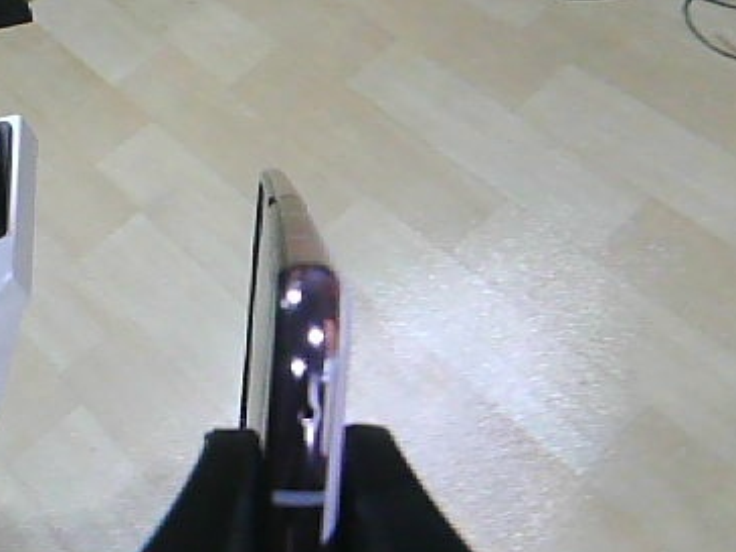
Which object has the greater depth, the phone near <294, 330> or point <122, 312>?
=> point <122, 312>
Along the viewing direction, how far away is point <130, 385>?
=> ~1.35 meters
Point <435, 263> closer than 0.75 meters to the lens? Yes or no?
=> no
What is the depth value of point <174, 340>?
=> ~1.38 meters
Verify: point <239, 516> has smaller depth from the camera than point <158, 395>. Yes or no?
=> yes
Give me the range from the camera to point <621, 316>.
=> ~1.32 meters
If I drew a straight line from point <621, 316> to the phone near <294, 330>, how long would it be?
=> ~1.26 meters
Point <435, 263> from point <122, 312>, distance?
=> ~0.45 meters
